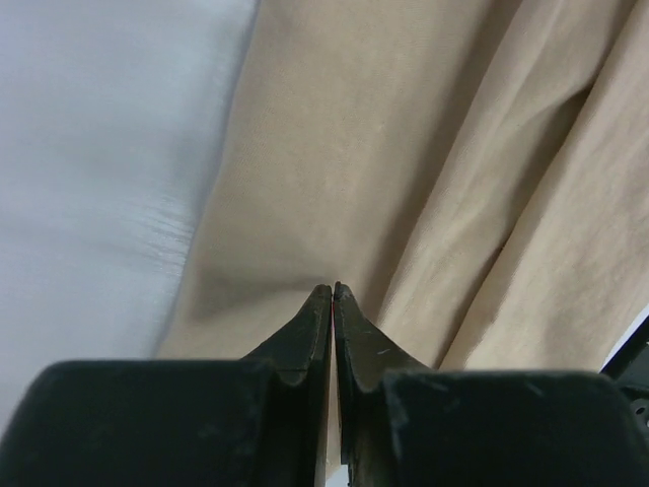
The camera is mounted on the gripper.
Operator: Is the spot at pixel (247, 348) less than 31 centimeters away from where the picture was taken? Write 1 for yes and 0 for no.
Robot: 1
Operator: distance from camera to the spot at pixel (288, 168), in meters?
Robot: It's about 0.13 meters away.
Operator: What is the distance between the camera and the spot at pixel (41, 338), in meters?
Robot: Approximately 0.14 meters.
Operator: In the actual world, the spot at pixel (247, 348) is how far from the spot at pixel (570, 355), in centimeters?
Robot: They're about 17 centimeters apart.
